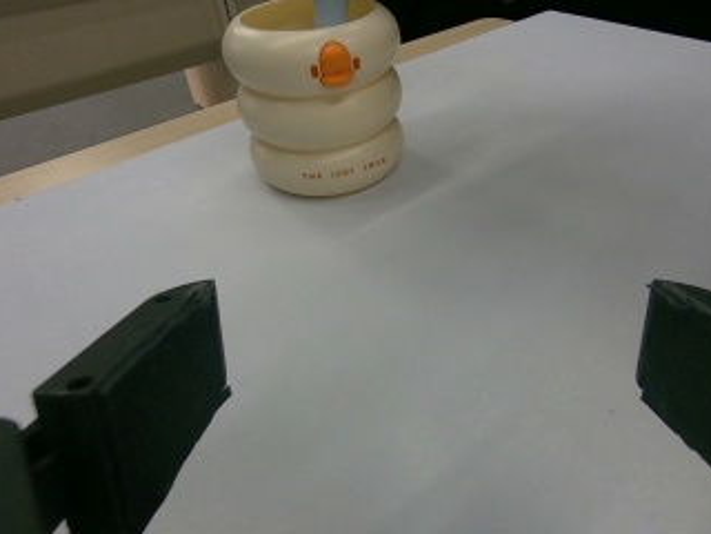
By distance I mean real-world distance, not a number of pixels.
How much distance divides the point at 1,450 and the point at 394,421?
152 millimetres

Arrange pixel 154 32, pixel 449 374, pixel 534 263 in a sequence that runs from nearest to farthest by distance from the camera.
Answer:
pixel 449 374 → pixel 534 263 → pixel 154 32

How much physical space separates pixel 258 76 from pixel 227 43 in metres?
0.030

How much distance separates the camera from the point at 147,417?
72mm

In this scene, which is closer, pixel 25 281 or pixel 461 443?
pixel 461 443

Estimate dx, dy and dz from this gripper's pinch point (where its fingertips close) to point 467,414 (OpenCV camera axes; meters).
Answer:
(0.027, 0.052, 0.079)

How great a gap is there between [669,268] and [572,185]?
0.281 feet

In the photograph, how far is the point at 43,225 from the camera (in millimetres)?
322

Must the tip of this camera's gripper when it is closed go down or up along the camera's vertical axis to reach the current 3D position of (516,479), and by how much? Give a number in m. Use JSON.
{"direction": "down", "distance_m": 0.070}

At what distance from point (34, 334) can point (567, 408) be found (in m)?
0.253

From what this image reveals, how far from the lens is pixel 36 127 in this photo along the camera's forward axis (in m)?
1.588

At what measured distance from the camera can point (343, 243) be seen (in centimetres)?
28.1

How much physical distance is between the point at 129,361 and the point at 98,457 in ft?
0.041

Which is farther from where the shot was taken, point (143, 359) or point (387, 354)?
point (387, 354)

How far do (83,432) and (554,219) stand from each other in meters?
0.267

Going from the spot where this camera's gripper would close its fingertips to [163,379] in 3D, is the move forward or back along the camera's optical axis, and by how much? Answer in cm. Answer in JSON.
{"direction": "back", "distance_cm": 3.6}

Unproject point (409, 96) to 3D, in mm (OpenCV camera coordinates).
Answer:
(49, -150, 423)

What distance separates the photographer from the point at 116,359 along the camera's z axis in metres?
0.070

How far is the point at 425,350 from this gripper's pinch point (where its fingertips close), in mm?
111

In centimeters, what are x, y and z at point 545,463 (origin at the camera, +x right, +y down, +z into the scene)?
(7.1, 7.3, 17.3)

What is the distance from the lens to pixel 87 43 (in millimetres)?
1452

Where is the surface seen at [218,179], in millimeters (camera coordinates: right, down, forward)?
(-95, -62, 347)

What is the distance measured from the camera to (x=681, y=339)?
0.079 meters

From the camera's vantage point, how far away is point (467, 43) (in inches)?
20.20

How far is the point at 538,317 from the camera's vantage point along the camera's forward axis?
224 mm

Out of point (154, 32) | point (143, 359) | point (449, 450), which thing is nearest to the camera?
point (143, 359)

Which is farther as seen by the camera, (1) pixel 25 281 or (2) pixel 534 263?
(1) pixel 25 281
